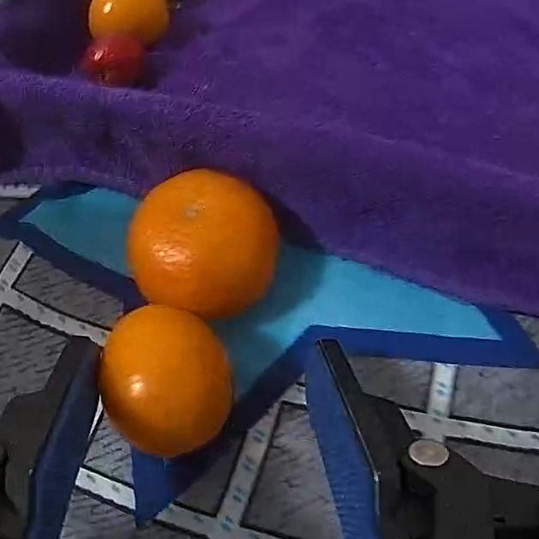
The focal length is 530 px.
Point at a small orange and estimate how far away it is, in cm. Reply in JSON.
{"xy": [165, 386], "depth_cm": 10.3}
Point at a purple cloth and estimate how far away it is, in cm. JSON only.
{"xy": [394, 65], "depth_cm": 19.0}
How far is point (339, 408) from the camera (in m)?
0.090
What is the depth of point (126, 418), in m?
0.104
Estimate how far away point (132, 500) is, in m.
0.112
